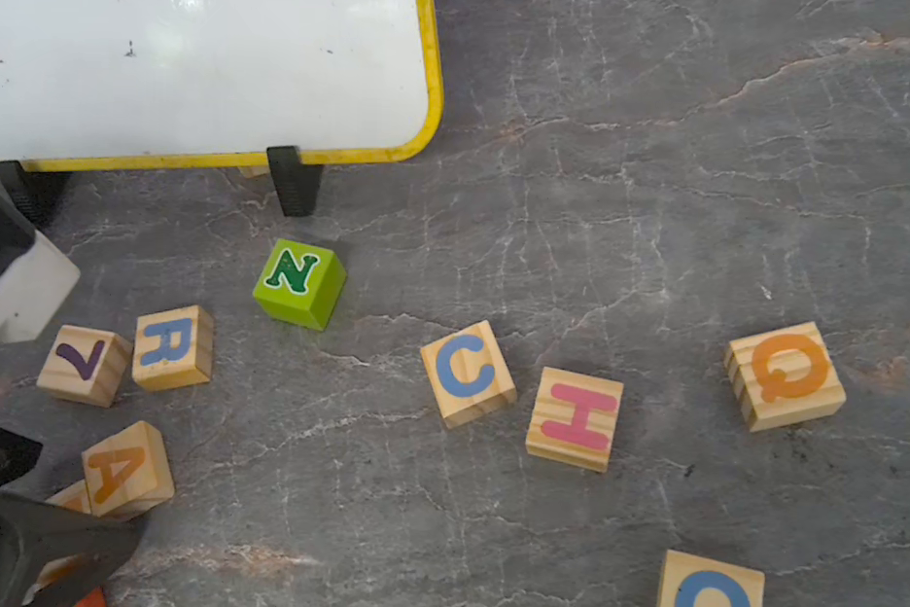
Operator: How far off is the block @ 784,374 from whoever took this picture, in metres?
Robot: 0.230 m.
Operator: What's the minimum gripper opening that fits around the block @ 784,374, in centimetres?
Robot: 3.3 cm.
